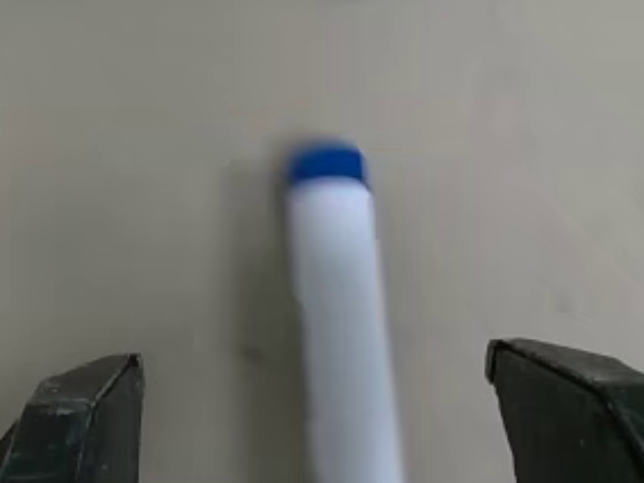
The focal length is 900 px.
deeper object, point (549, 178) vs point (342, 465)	Point (549, 178)
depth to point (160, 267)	5.8 in
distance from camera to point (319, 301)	5.6 in
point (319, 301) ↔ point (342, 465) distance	1.0 in
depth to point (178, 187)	6.0 in
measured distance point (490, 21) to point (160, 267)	2.9 in
